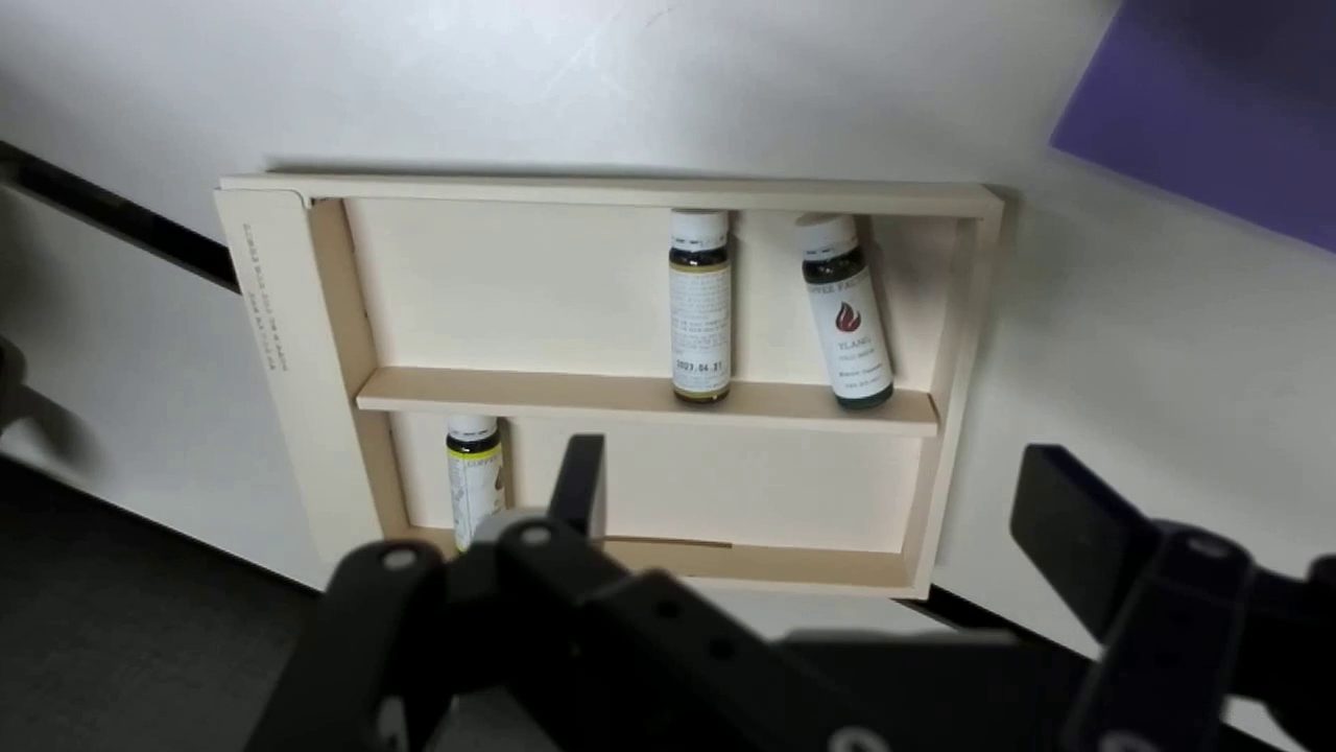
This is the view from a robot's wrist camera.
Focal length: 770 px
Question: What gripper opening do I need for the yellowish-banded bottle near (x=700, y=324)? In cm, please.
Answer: roughly 2.4cm

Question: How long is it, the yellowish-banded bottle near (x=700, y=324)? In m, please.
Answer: roughly 0.078m

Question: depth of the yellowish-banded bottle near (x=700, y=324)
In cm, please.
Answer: roughly 29.5cm

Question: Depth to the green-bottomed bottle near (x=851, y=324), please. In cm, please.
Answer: roughly 28.8cm

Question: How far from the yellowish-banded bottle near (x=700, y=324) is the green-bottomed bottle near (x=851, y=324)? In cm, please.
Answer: roughly 5.7cm

